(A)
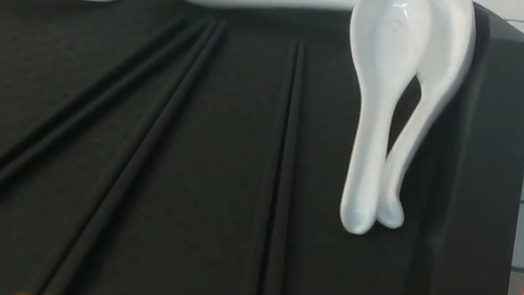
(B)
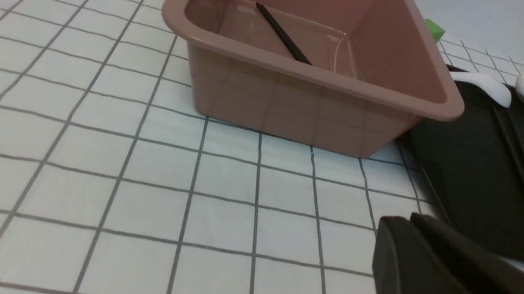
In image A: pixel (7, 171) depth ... 16 inches
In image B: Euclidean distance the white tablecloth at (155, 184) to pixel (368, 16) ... 14 inches
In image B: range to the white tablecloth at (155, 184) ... 10 inches
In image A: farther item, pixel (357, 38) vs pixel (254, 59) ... Pixel (254, 59)
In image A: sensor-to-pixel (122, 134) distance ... 16 inches
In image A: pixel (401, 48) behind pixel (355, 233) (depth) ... 2 inches
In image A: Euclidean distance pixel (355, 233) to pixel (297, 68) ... 5 inches
